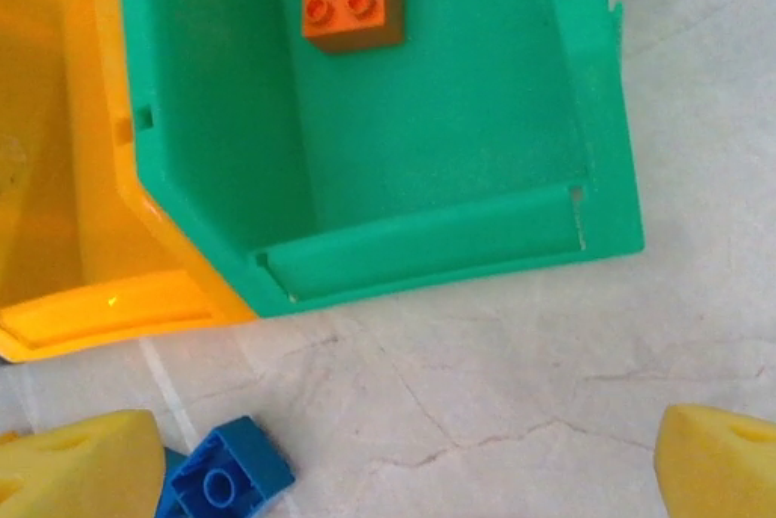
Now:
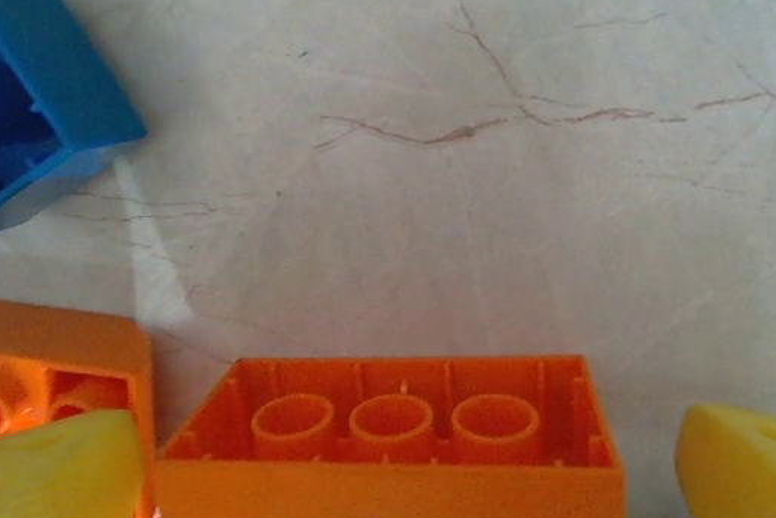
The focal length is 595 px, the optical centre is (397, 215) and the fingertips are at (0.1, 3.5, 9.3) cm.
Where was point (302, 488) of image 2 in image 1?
out of view
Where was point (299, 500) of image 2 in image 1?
out of view
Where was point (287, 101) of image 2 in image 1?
[353, 454]
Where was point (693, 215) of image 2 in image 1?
[545, 482]
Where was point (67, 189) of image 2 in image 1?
[265, 512]
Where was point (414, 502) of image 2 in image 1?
out of view
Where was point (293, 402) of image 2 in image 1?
out of view
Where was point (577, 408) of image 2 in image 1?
out of view
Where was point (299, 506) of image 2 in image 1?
out of view
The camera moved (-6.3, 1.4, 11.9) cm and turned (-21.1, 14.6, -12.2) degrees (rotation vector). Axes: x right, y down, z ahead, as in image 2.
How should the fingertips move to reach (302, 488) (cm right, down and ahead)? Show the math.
Match in image 1: out of view, so can't triangulate
Depth ≈ 7.8 cm
Right of the camera = (x - centre x) * depth / focal length = (302 - 397) * 7.8 / 595 = -1.2 cm
Down from the camera = (y - centre y) * depth / focal length = (488 - 215) * 7.8 / 595 = 3.6 cm
From the fingertips = (right, down, depth) - fingertips = (-1.2, 3.6, 7.8) - (0.1, 3.5, 9.3) = (-1.3, 0.1, -1.5) cm
If I closed now, would that point be between the fingertips? yes
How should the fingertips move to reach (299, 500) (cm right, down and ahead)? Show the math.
Match in image 1: out of view, so can't triangulate
Depth ≈ 7.9 cm
Right of the camera = (x - centre x) * depth / focal length = (299 - 397) * 7.9 / 595 = -1.3 cm
Down from the camera = (y - centre y) * depth / focal length = (500 - 215) * 7.9 / 595 = 3.8 cm
From the fingertips = (right, down, depth) - fingertips = (-1.3, 3.8, 7.9) - (0.1, 3.5, 9.3) = (-1.4, 0.3, -1.4) cm
If I closed now, would that point be between the fingertips? yes
